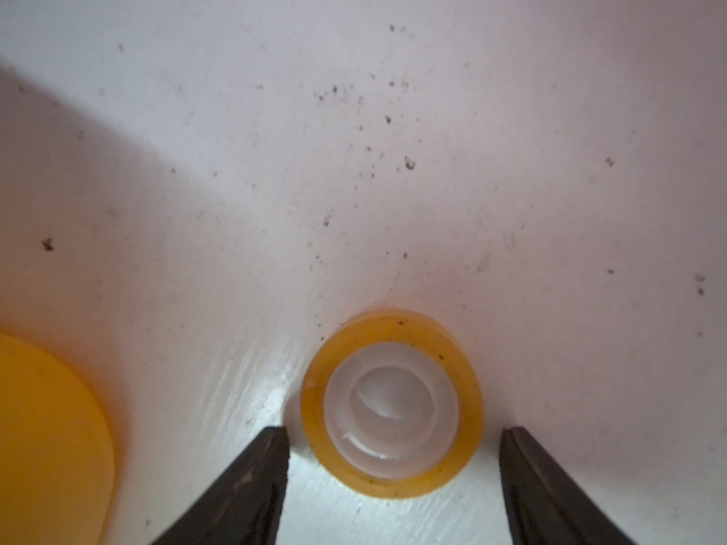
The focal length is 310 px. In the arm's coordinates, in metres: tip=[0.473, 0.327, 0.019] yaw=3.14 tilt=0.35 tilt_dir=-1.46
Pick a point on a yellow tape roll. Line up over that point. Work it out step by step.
Yellow tape roll: pixel (390, 402)
Going straight down, the gripper lands at: (405, 440)
Error right in the picture: about -0.005 m
Error up in the picture: about 0.012 m
Picture right, in the arm's axes = (cos(yaw), sin(yaw)) = (cos(3.14), sin(3.14)) = (-1.000, 0.002)
Picture up, in the arm's axes = (-sin(yaw), cos(yaw)) = (-0.002, -1.000)
Move = error right * picture right + error up * picture up = -0.005 * (-1.000, 0.002) + 0.012 * (-0.002, -1.000) = (0.005, -0.012) m
Target = tip + move = (0.473, 0.327) + (0.005, -0.012) = (0.478, 0.315) m
Length of the move = sqrt(0.005^2 + (-0.012)^2) = 0.013 m
Lined up before the move (within 0.02 m)? 0.013 < 0.02, so yes
